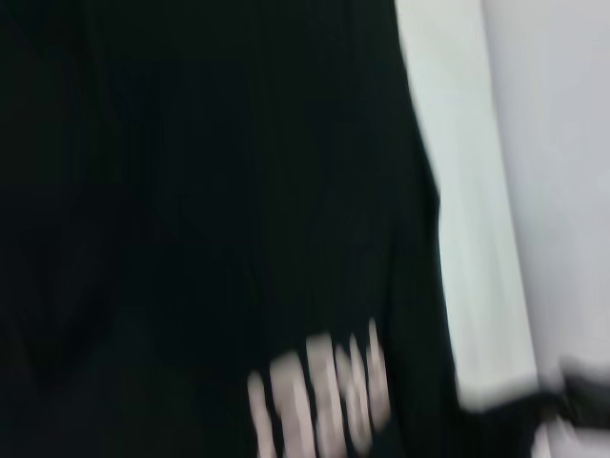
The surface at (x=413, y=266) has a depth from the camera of twenty-one inches.
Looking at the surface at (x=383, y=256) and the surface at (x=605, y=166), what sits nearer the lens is the surface at (x=383, y=256).
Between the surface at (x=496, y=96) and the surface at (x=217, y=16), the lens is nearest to the surface at (x=217, y=16).
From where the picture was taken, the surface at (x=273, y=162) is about fourteen inches away.
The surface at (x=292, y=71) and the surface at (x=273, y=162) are three inches apart.
